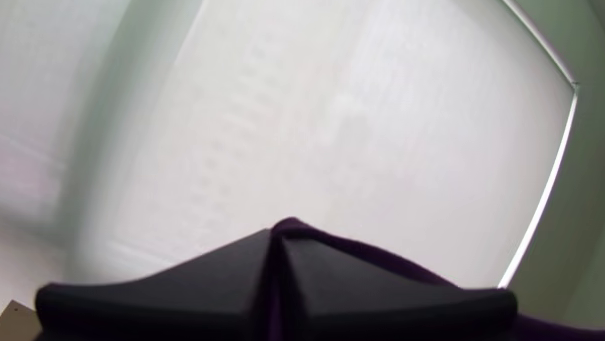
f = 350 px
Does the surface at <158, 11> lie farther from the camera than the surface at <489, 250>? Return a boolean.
false
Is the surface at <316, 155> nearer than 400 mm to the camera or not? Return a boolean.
false
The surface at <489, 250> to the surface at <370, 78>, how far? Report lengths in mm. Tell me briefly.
approx 723 mm
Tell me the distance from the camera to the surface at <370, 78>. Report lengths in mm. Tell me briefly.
About 735 mm.
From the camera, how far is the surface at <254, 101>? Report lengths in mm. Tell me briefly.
673 mm from the camera.
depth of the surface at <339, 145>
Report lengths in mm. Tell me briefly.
About 752 mm.
